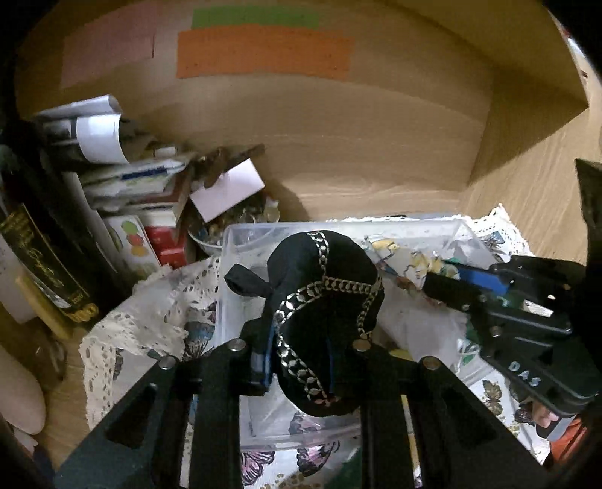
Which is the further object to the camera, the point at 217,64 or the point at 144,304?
the point at 217,64

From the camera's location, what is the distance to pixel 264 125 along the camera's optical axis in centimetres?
24.8

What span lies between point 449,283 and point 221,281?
144 mm

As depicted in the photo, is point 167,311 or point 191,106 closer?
point 167,311

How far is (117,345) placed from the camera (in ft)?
0.360

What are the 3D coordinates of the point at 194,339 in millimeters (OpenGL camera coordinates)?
(-91, -82, -172)

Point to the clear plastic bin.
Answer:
(241, 241)

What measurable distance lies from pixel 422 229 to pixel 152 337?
265 mm

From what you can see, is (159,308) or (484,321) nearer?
(484,321)

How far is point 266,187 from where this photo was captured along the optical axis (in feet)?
0.988

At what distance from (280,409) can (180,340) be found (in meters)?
0.096

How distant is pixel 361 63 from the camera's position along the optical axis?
8.50 inches

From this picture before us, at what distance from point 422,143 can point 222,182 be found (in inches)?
12.15

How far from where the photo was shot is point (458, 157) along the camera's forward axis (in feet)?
1.120

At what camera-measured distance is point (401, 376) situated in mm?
66

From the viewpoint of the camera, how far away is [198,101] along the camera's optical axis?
20.6cm

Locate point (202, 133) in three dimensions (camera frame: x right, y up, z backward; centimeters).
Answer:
(-11.6, 12.9, -23.2)

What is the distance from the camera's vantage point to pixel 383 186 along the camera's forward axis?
0.350 metres
